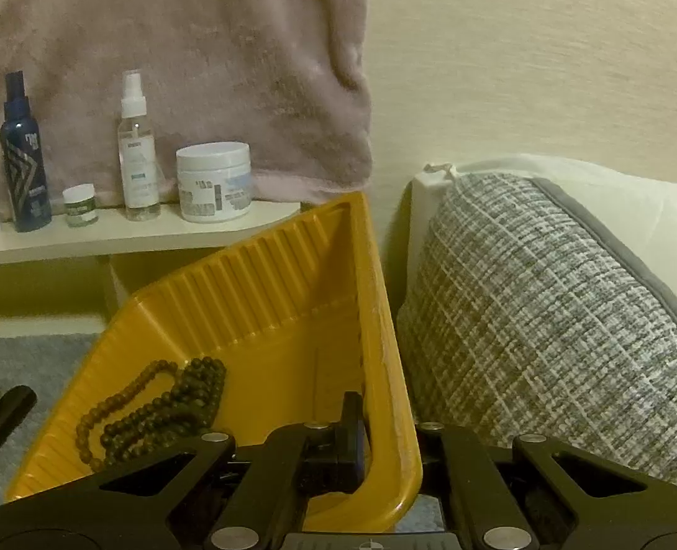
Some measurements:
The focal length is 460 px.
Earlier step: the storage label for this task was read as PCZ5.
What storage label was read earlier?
PCZ5
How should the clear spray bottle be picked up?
Gently, around its body, kept upright
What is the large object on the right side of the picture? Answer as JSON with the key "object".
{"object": "grey and white patterned pillow"}
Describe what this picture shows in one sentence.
A black gripper is at a tilted yellow tray holding dark beads, with bottles and jars on a shelf behind it and a grey patterned pillow to the right.
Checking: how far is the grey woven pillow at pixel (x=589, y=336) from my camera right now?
~0.203 metres
